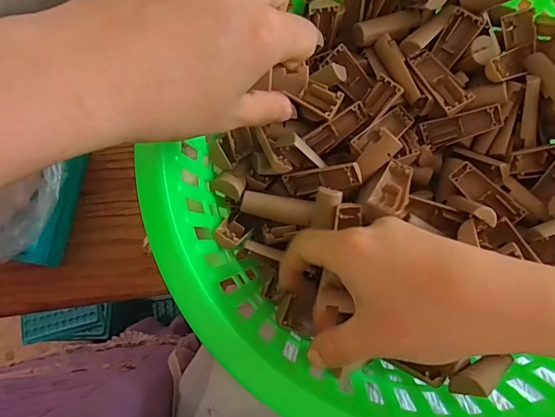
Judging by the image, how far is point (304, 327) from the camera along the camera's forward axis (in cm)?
26.2

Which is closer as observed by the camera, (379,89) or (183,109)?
(183,109)

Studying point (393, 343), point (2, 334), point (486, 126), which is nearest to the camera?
point (393, 343)

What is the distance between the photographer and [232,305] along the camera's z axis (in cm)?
22.8

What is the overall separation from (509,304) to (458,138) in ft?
0.521

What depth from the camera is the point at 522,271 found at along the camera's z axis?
6.66 inches

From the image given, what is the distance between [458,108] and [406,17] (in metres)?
0.078

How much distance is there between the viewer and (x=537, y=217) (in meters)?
0.275

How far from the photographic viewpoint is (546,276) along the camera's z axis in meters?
0.166

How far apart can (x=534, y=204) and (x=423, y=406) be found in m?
0.149

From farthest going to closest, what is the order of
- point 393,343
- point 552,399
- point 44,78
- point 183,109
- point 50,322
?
point 50,322 > point 552,399 > point 393,343 > point 183,109 > point 44,78

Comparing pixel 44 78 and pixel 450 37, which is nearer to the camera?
pixel 44 78

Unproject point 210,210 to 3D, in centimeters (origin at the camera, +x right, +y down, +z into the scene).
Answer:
(-4.2, 0.1, 26.5)

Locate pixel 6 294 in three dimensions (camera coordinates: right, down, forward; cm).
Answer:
(-20.2, 6.4, 31.5)

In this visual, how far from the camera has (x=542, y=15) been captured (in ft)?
0.961

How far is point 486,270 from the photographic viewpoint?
0.563 feet

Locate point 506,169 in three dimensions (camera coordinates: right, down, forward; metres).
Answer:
(0.149, -0.025, 0.274)

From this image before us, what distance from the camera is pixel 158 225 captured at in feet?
0.715

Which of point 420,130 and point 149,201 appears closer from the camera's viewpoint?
point 149,201

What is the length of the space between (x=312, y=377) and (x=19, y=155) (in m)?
0.171

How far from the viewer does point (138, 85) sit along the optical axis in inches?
5.71

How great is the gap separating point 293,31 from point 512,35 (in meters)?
0.200
